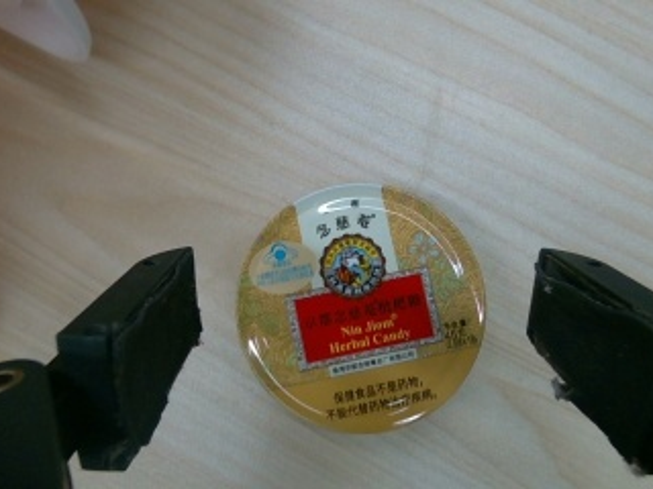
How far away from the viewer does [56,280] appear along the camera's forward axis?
5.81 inches

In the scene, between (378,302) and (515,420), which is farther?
(515,420)

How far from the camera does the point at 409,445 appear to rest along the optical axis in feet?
0.475

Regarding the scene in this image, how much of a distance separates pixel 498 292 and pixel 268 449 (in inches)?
3.61

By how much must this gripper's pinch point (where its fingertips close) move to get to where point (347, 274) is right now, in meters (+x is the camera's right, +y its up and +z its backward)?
(-0.002, -0.002, -0.011)

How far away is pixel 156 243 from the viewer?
14.8cm

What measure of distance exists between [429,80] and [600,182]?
0.219ft

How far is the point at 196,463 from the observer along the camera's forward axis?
0.474ft

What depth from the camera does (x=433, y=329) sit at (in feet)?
0.403

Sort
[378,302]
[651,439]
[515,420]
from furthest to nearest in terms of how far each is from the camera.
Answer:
[515,420] > [378,302] > [651,439]

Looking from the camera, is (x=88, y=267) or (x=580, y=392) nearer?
(x=580, y=392)

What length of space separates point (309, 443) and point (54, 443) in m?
0.107

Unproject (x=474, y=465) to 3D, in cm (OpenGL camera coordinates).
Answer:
(4.8, -7.2, -14.4)

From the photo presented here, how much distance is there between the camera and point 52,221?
149mm

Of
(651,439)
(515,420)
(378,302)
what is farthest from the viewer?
(515,420)

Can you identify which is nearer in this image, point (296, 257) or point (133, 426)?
point (133, 426)

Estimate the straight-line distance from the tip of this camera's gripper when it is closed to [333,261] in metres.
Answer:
0.013

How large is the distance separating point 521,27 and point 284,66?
82 mm

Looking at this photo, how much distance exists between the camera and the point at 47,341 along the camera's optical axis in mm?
147

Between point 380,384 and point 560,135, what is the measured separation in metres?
0.102

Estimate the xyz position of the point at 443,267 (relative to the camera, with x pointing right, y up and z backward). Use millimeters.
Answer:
(33, -6, -124)

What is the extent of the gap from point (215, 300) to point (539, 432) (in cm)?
11.5

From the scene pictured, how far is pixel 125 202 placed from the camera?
149mm

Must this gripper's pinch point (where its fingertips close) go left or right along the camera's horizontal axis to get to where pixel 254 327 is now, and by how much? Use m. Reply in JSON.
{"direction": "left", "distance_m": 0.028}

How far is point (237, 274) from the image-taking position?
14.8 centimetres

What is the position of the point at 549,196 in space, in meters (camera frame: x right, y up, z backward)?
(0.075, 0.016, -0.148)

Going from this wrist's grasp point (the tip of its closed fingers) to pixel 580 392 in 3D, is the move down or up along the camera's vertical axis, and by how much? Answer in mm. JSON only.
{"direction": "down", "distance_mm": 19}
